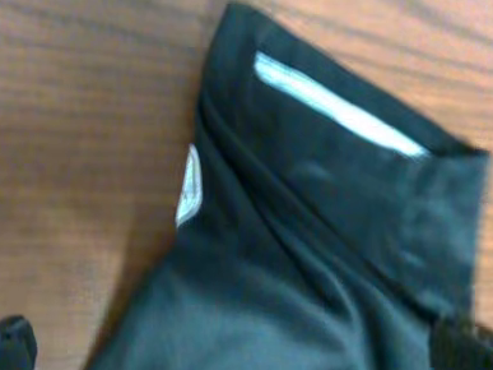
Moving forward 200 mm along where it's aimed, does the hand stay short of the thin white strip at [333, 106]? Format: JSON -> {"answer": false}
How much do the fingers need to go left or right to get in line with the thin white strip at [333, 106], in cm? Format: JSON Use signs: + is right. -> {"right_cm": 4.4}
